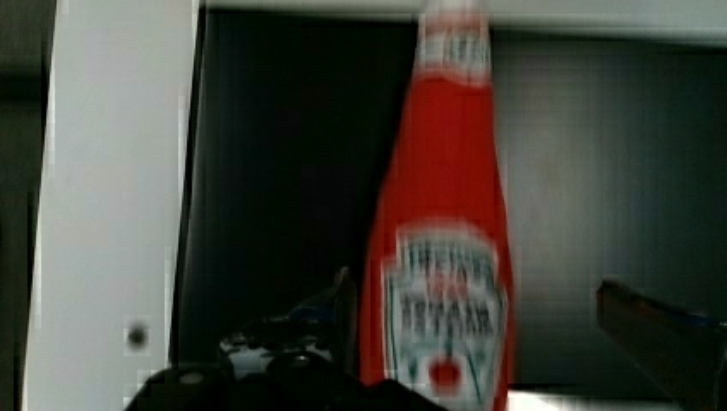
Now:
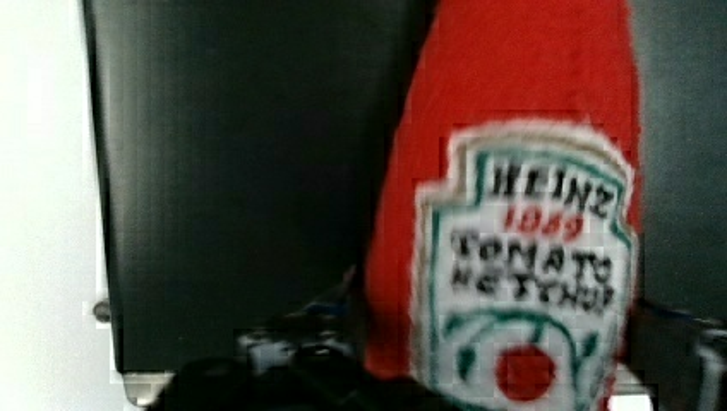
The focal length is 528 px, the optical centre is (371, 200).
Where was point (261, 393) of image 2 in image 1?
on the gripper
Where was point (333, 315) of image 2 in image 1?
on the gripper
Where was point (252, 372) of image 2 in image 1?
on the gripper
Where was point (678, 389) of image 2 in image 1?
on the gripper
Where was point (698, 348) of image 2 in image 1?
on the gripper
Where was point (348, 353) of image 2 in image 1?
on the gripper
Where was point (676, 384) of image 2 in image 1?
on the gripper
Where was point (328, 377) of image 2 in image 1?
on the gripper
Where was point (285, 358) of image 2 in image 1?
on the gripper
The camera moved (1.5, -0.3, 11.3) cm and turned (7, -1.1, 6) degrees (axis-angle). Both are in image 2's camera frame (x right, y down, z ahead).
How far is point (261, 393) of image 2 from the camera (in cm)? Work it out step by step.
In image 1: it moves with the camera, so can't triangulate
Depth ≈ 10.2 cm
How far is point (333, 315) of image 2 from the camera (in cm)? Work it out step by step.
In image 1: it moves with the camera, so can't triangulate
Depth ≈ 12.7 cm
